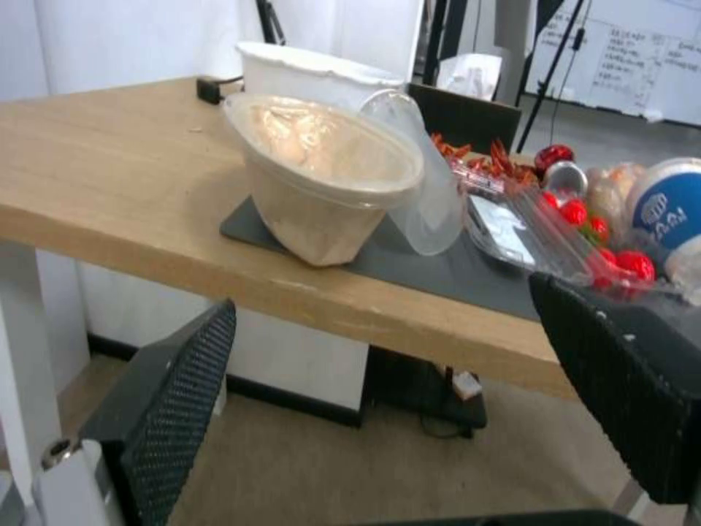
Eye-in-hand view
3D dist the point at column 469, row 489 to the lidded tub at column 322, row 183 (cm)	103.5
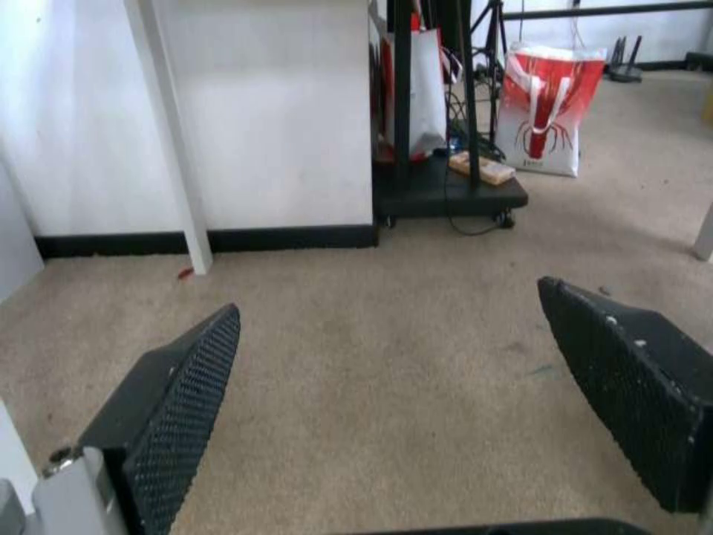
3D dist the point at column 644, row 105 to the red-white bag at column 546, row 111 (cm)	120.4
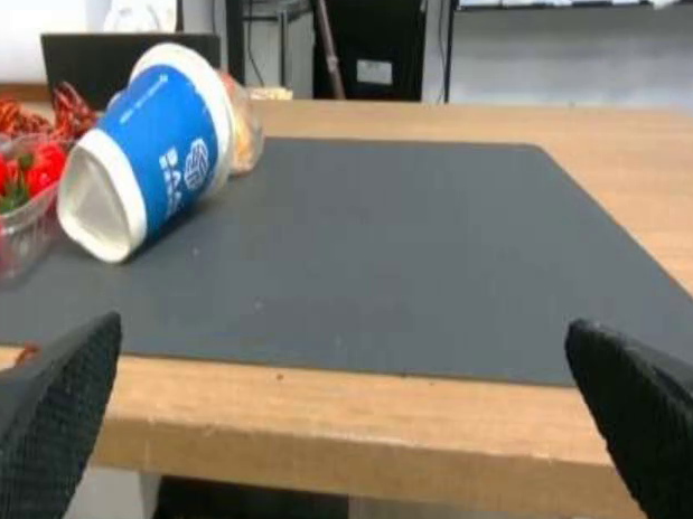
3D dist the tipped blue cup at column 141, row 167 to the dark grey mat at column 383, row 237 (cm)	14.4
